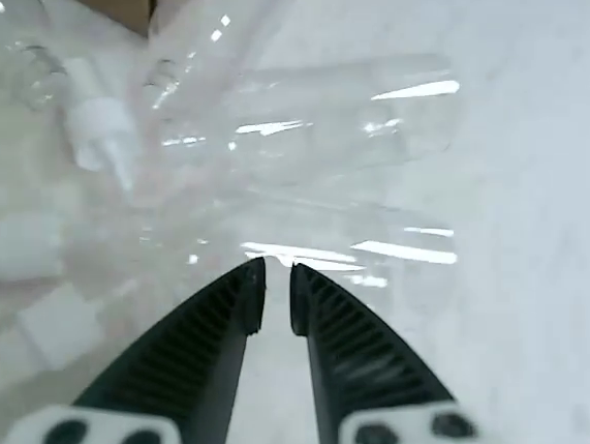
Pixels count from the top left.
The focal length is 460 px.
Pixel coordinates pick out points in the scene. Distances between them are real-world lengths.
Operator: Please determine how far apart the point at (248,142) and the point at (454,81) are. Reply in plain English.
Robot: About 4.5 inches, straight-line.
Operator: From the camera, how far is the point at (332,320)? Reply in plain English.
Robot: Roughly 4.4 inches from the viewpoint.
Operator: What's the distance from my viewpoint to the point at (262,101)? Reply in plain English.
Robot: Looks like 8.1 inches.
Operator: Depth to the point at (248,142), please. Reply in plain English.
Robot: Maybe 7.8 inches.
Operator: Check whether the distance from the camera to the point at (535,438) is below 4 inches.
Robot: no
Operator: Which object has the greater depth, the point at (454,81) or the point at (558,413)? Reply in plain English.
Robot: The point at (454,81) is more distant.
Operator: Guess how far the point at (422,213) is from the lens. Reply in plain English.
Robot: Looks like 8.1 inches.
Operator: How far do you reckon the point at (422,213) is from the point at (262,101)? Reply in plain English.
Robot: 3.4 inches
